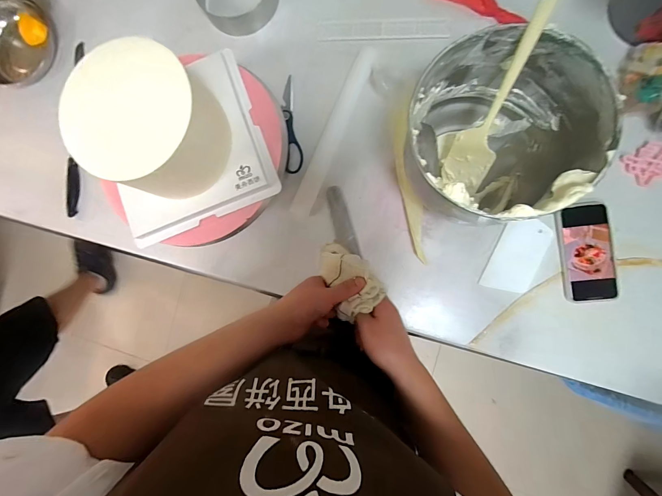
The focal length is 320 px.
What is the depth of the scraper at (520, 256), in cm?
54.2
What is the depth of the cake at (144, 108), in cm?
40.8
